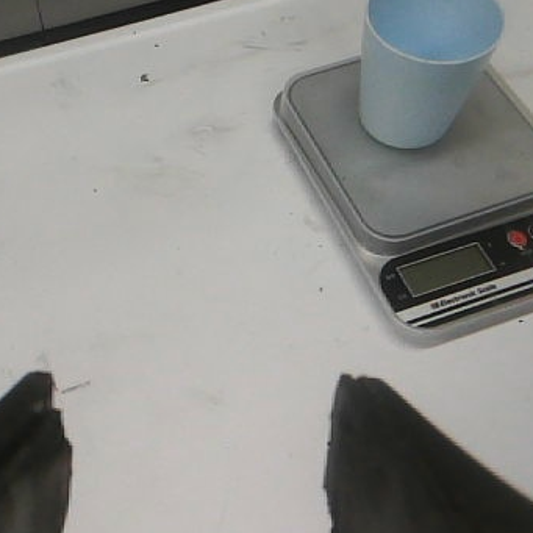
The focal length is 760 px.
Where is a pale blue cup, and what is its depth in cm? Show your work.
Pixel: (432, 22)
Endpoints: (362, 32), (474, 84)
Span in pixels = sqrt((474 - 362)^2 + (84 - 32)^2) = 123 px
True span ≈ 6.8 cm
Depth = focal length * true span / span in pixels = 760 * 6.8 / 123 = 42.0 cm
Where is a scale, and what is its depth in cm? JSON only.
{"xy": [466, 232], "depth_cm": 46.1}
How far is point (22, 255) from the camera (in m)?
0.480
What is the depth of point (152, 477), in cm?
40.1
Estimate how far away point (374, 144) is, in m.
0.479
